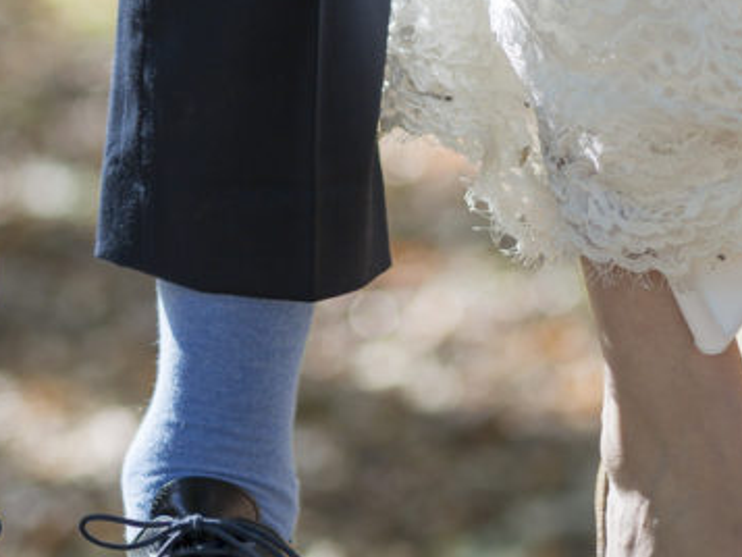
**Looking at the light blue sock at [223, 402], how wide is it, in metres? Number only.**
0.09

**The light blue sock at [223, 402] — depth, in metres? Number only.**
1.24

